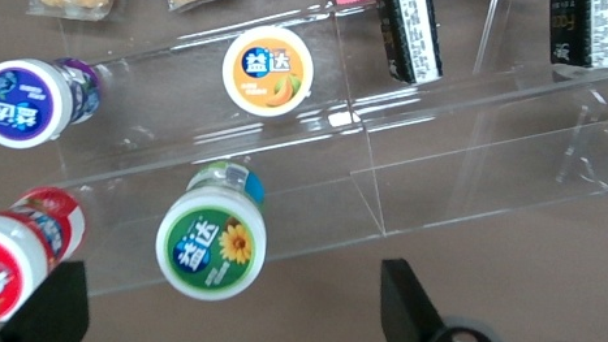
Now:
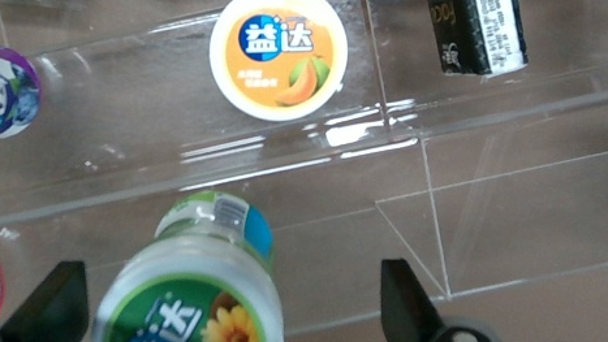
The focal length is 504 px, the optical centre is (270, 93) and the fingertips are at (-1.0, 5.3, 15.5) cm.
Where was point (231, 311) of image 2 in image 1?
[235, 227]
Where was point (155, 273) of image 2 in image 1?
[192, 206]
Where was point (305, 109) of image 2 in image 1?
[285, 109]
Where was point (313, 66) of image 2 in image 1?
[290, 81]
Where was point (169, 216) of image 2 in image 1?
[196, 177]
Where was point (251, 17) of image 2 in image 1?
[250, 49]
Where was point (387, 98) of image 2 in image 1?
[352, 95]
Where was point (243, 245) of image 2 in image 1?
[244, 193]
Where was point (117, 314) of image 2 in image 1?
[172, 228]
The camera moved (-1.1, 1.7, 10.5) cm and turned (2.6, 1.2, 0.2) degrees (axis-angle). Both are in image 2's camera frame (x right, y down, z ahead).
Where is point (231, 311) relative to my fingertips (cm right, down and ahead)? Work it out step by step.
Same point in image 1: (235, 227)
Lens distortion: small
With the camera's turn undone = (235, 227) rotated by (-2.6, -1.2, -0.2) degrees = (224, 252)
Parallax in y = 252 − 311 = -59 px
Pixels from centre = 252 − 93 = 159 px
Depth = (focal length × move down − pixels from centre × move ahead) / parallax = (504 × 1.7 − 159 × 10.5) / (-59) = (856.8 − 1669.5) / (-59) = -812.7 / (-59) = 13.8 cm
Right of the camera = (x − centre x) × depth / focal length = (231 − 270) × 13.8 / 504 = -1.1 cm
Down from the camera = (y − centre y) × depth / focal length = (311 − 93) × 13.8 / 504 = 6.0 cm
Offset = (right, down, depth) − fingertips = (-1.1, 6.0, 13.8) − (-1.0, 5.3, 15.5) = (-0.1, 0.7, -1.7) cm
Would closing now pinch that exact spot? yes
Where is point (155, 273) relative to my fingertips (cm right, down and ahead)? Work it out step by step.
Same point in image 1: (192, 206)
Lens distortion: small
With the camera's turn undone = (192, 206) rotated by (-2.6, -1.2, -0.2) degrees = (181, 231)
Parallax in y = 231 − 273 = -42 px
Pixels from centre = 231 − 93 = 138 px
Depth = (focal length × move down − pixels from centre × move ahead) / parallax = (504 × 1.7 − 138 × 10.5) / (-42) = (856.8 − 1449) / (-42) = -592.2 / (-42) = 14.1 cm
Right of the camera = (x − centre x) × depth / focal length = (155 − 270) × 14.1 / 504 = -3.2 cm
Down from the camera = (y − centre y) × depth / focal length = (273 − 93) × 14.1 / 504 = 5.0 cm
Offset = (right, down, depth) − fingertips = (-3.2, 5.0, 14.1) − (-1.0, 5.3, 15.5) = (-2.2, -0.3, -1.4) cm
Would closing now pinch that exact spot? maybe
